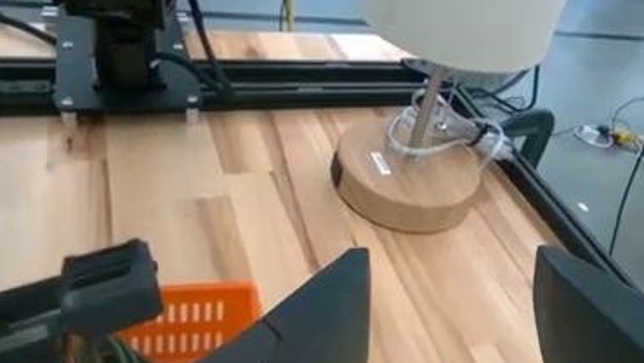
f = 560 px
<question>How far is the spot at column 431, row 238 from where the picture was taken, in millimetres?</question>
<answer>about 501 millimetres</answer>
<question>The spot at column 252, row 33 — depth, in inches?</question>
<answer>about 28.3 inches</answer>
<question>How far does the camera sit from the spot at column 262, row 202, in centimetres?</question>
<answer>about 50.6 centimetres</answer>
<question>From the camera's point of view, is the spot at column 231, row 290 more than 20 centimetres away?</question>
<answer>yes</answer>
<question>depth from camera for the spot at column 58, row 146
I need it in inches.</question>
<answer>about 20.6 inches</answer>
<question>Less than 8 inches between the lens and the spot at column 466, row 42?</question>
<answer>no</answer>
